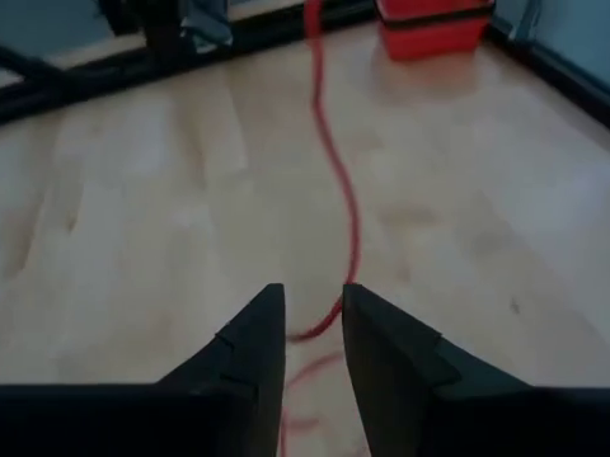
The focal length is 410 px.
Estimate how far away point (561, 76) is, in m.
0.377
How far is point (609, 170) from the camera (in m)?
0.314
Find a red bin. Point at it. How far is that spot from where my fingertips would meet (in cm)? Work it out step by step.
Where the fingertips would meet: pixel (314, 300), depth ~ 10.9 cm
Red bin: pixel (427, 27), depth ~ 43.0 cm
Forward = object depth - fingertip depth = 43.0 - 10.9 = 32.1 cm
Right of the fingertips ~ 15.0 cm
Down from the fingertips ~ -23.2 cm
Distance = sqrt(forward**2 + right**2 + down**2) = sqrt(32.1**2 + 15.0**2 + (-23.2)**2) = 42.4 cm
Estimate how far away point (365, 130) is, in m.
0.397
